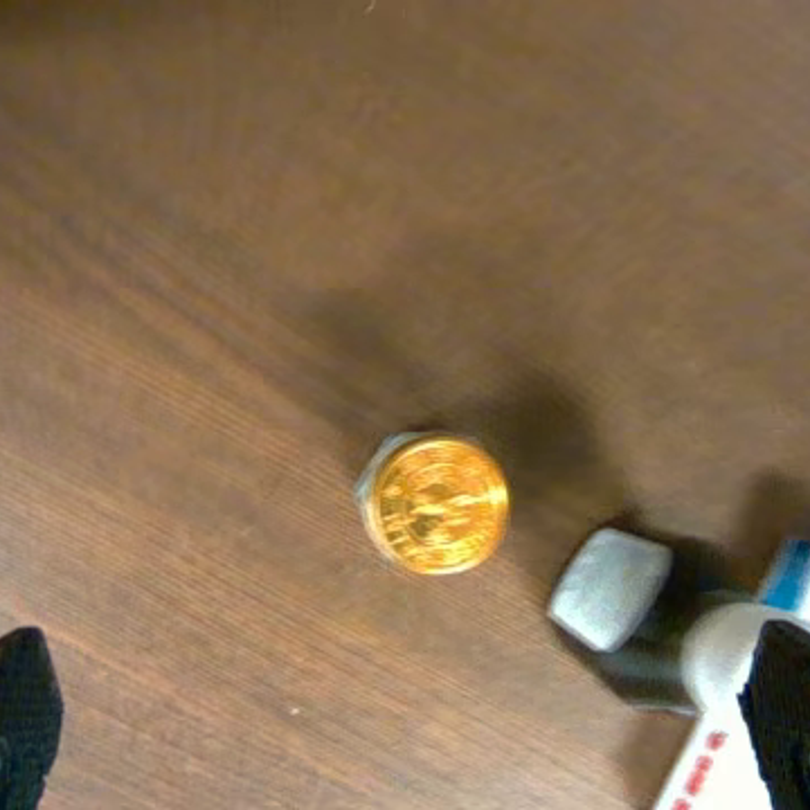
**I need the width of the small gold-lidded jar. (Unit: centimetres) Return JSON.**
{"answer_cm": 4.3}

**Could you estimate how far the small gold-lidded jar is from the camera? (Unit: centimetres) Return JSON.**
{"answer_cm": 20.9}

